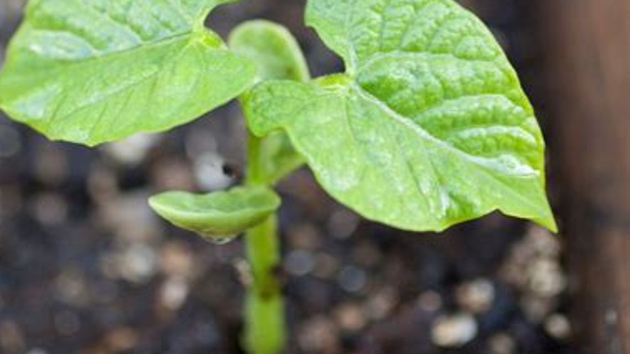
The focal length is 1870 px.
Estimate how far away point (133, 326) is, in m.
0.340
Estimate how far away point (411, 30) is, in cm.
26.4
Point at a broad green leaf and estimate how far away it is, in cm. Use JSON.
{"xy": [409, 107], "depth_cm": 26.0}
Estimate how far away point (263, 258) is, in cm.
29.4
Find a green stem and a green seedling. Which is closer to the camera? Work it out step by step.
Green stem: pixel (265, 298), depth ≈ 30.3 cm
Green seedling: pixel (339, 125), depth ≈ 25.6 cm
Compare the depths: 25.6 < 30.3
Answer: green seedling
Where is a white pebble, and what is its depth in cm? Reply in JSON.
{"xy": [454, 329], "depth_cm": 33.1}
